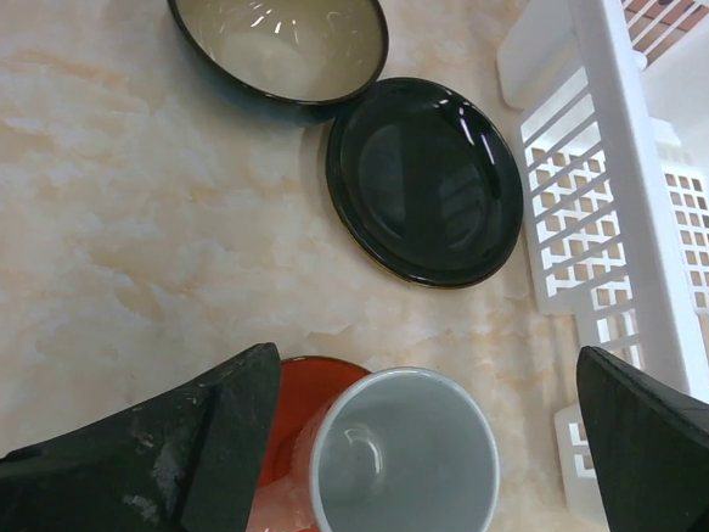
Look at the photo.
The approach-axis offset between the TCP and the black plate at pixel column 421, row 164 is 0.22 meters.
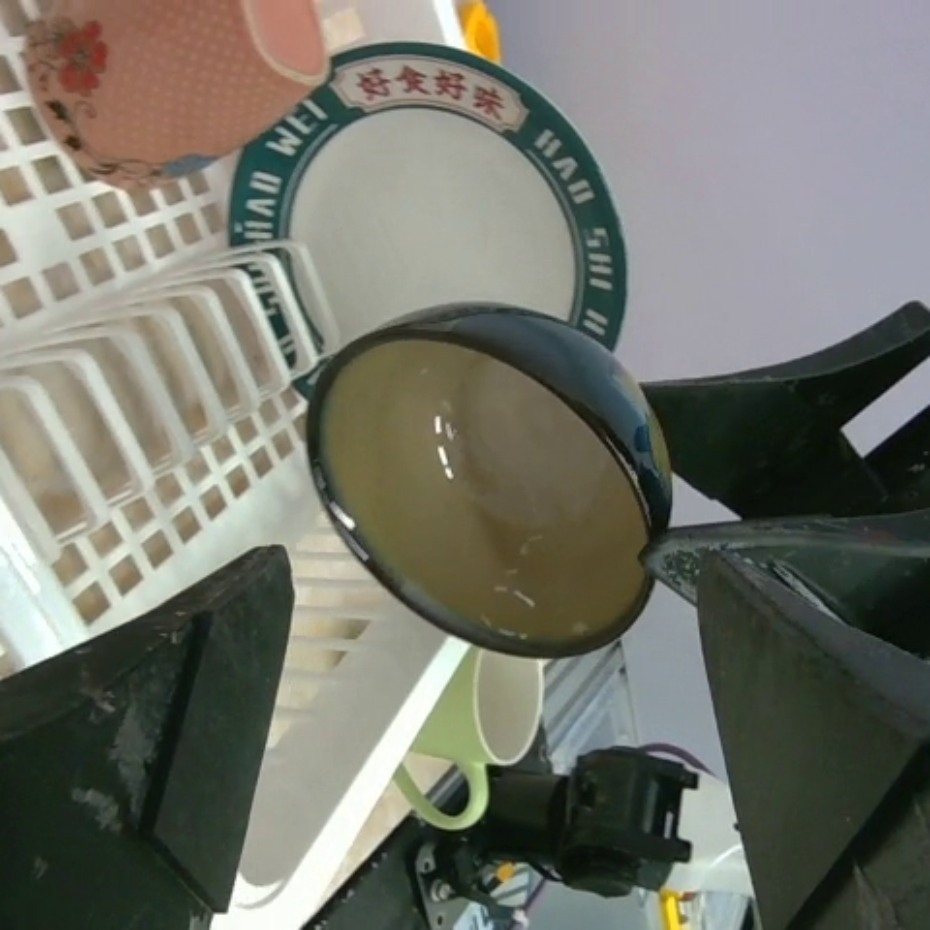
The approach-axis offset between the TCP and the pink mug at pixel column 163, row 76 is 0.24 meters.
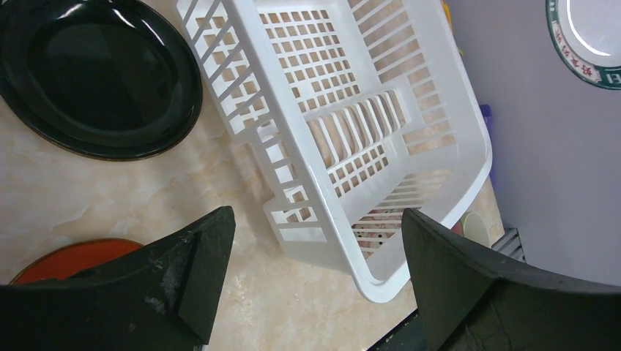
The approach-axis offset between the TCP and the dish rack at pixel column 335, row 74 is 0.32 meters.
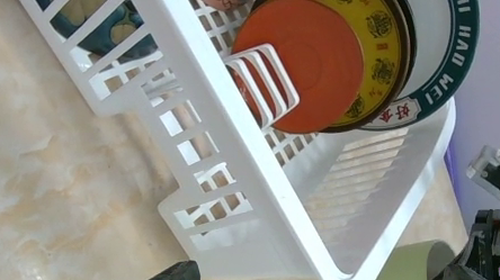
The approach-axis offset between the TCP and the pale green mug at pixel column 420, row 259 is 0.19 meters.
